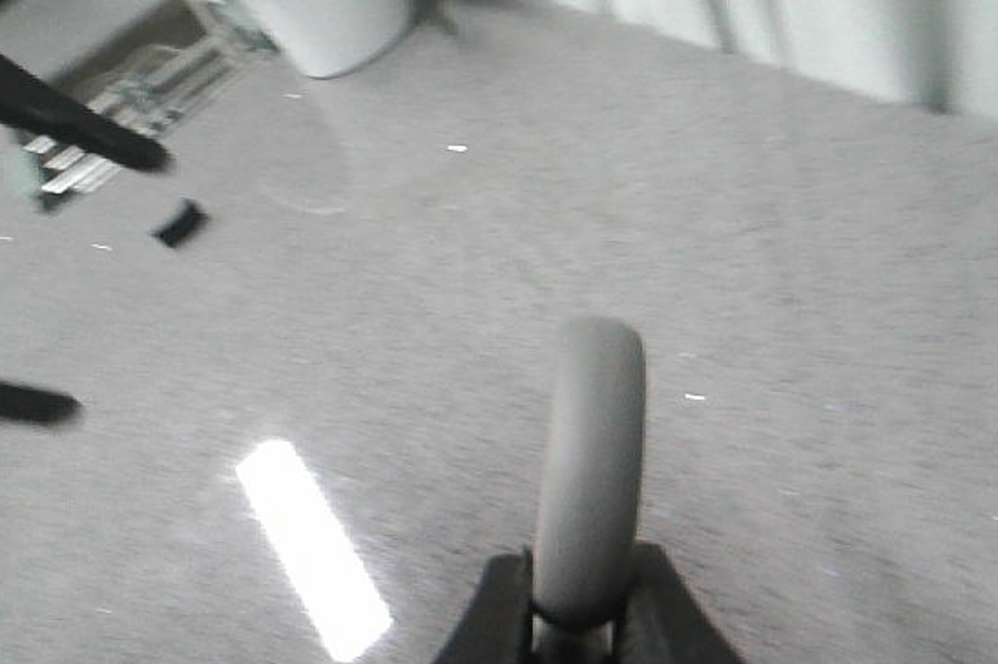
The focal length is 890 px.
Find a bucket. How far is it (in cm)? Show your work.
Pixel: (331, 11)
Endpoints: (254, 17), (409, 17)
Span in pixels = 409 - 254 = 155 px
Real span ≈ 15.1 cm
Depth = focal length * real span / span in pixels = 890 * 15.1 / 155 = 86.7 cm
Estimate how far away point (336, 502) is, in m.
0.518
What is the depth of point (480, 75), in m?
0.809
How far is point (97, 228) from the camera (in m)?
0.907
